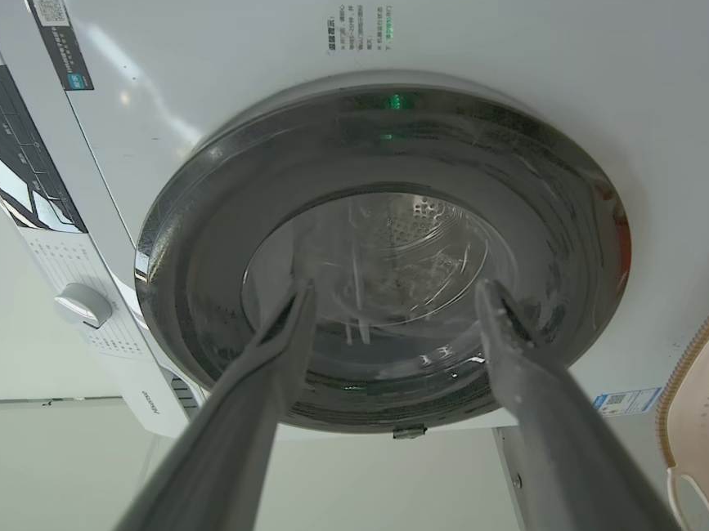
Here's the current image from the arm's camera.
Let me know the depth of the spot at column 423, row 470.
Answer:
I'd say 132.4 cm.
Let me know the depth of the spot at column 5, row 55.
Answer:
I'd say 31.3 cm.
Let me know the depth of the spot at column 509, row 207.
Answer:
I'd say 34.8 cm.
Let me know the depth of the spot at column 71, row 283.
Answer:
I'd say 46.0 cm.
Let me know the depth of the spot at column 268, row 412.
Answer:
I'd say 8.2 cm.
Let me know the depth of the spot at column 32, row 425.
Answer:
I'd say 130.0 cm.
